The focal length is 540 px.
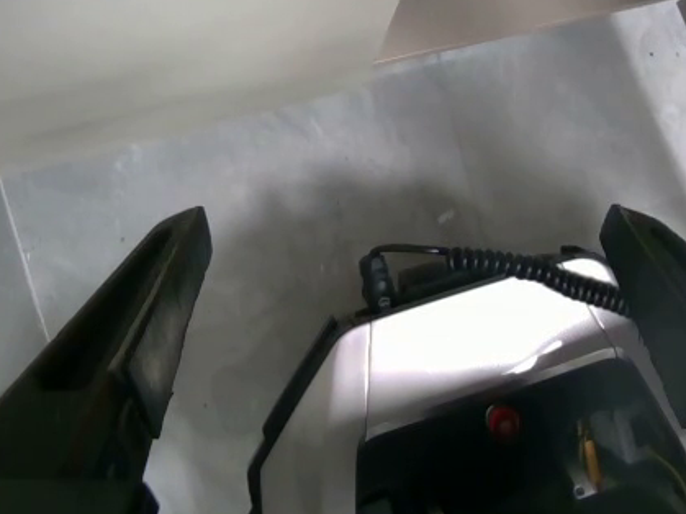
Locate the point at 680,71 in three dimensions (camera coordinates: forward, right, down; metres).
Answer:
(0.675, 0.444, -0.245)

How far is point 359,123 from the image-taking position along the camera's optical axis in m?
0.653

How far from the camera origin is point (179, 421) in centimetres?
67.2

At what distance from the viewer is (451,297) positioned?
0.437m

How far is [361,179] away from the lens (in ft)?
2.165

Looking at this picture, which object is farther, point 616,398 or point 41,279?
point 41,279

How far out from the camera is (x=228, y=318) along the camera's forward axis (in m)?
0.664

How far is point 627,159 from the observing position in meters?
0.683

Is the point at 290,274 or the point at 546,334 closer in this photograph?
the point at 546,334

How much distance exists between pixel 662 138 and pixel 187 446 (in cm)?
73.0

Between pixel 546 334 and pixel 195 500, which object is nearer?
pixel 546 334

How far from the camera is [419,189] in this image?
668 mm

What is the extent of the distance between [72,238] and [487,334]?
1.584ft

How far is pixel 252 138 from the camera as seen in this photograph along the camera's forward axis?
2.110 feet

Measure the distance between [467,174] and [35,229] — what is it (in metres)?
0.518

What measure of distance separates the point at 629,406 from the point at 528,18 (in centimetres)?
37.3

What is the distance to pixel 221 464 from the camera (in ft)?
2.242

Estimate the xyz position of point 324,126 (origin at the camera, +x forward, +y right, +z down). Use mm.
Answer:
(649, -21, -158)

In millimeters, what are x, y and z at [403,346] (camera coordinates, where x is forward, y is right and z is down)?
(443, 51, 74)

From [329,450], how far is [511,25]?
1.395 feet

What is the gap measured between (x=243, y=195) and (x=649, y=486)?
1.704 ft
